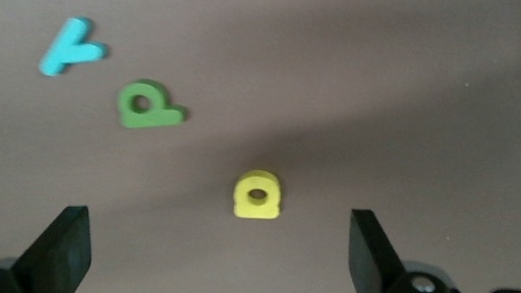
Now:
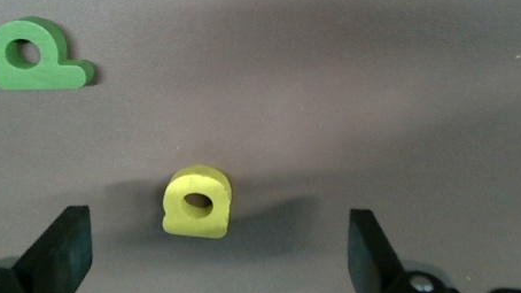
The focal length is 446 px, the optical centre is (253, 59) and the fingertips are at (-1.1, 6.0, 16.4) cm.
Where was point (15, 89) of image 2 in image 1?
[135, 127]
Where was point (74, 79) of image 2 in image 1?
[173, 118]
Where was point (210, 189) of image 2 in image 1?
[266, 185]
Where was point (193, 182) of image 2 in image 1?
[253, 181]
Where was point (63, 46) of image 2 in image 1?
[165, 97]
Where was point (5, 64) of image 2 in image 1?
[127, 111]
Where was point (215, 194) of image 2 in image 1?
[269, 189]
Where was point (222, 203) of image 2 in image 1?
[274, 195]
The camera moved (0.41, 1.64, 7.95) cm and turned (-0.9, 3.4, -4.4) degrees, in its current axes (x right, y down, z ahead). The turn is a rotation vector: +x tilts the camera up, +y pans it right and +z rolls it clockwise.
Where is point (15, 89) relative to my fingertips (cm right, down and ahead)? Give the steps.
Match in image 1: (135, 127)
Lens distortion: small
Without the rotation = (135, 127) rotated by (0.9, -3.4, 4.4) degrees = (102, 111)
Disparity in x = 102 - 15 = 87 px
Pixels from centre = 102 - 253 = -151 px
Depth = (focal length × move right - pixels from centre × move ahead) / disparity = (446 × 0.41 - (-151) × 7.95) / 87 = (182.86 - (-1200.45)) / 87 = 1383.31 / 87 = 15.9 cm
Right of the camera = (x - centre x) × depth / focal length = (15 - 253) × 15.9 / 446 = -8.5 cm
Down from the camera = (y - centre y) × depth / focal length = (89 - 59) × 15.9 / 446 = 1.1 cm
Offset = (right, down, depth) - fingertips = (-8.5, 1.1, 15.9) - (-1.1, 6.0, 16.4) = (-7.4, -4.9, -0.5) cm
If I closed now, would that point be between the fingertips? no
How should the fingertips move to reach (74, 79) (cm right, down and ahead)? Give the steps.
Match in image 1: (173, 118)
Lens distortion: small
Without the rotation = (173, 118) rotated by (0.9, -3.4, 4.4) degrees = (141, 104)
Disparity in x = 141 - 74 = 67 px
Pixels from centre = 141 - 253 = -112 px
Depth = (focal length × move right - pixels from centre × move ahead) / disparity = (446 × 0.41 - (-112) × 7.95) / 67 = (182.86 - (-890.4)) / 67 = 1073.26 / 67 = 16.0 cm
Right of the camera = (x - centre x) × depth / focal length = (74 - 253) × 16.0 / 446 = -6.4 cm
Down from the camera = (y - centre y) × depth / focal length = (79 - 59) × 16.0 / 446 = 0.7 cm
Offset = (right, down, depth) - fingertips = (-6.4, 0.7, 16.0) - (-1.1, 6.0, 16.4) = (-5.3, -5.3, -0.4) cm
If I closed now, would that point be between the fingertips? no
